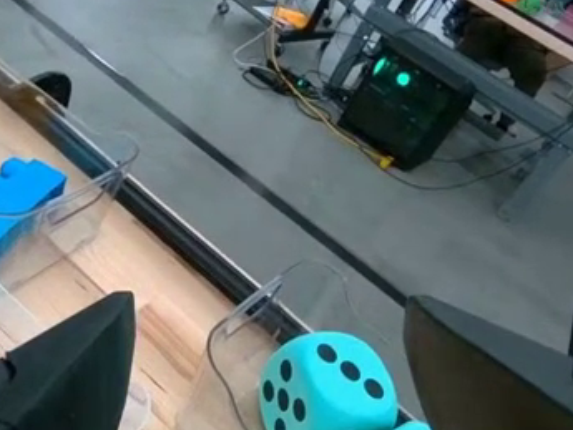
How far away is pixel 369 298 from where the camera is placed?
6.757 feet

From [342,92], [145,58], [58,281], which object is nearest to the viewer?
[58,281]

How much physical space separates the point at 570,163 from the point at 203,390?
440.0cm

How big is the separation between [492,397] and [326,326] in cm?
42.0

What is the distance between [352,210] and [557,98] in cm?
133.4

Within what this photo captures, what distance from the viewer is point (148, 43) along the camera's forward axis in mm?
2814

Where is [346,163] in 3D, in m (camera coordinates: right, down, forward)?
(0.288, -0.257, 2.769)

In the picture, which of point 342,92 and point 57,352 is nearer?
point 57,352

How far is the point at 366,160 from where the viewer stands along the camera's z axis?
2.889m

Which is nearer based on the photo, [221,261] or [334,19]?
[221,261]

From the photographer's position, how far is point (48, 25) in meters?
2.529

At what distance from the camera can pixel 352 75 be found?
10.764ft

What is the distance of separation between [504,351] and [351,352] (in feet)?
1.196

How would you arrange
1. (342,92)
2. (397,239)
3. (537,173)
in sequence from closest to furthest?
(397,239) < (537,173) < (342,92)

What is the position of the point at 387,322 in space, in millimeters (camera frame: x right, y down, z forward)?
(357, 390, 2002)

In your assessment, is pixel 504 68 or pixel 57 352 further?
pixel 504 68

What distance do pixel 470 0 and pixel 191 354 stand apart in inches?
106.43

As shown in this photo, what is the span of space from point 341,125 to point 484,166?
3.323 feet

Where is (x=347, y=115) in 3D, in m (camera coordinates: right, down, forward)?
(0.323, -0.542, 3.018)

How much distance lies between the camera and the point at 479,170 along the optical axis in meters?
3.416

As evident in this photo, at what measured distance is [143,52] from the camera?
2734 mm

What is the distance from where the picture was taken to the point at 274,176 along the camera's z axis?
7.864 feet

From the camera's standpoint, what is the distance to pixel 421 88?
2820 mm
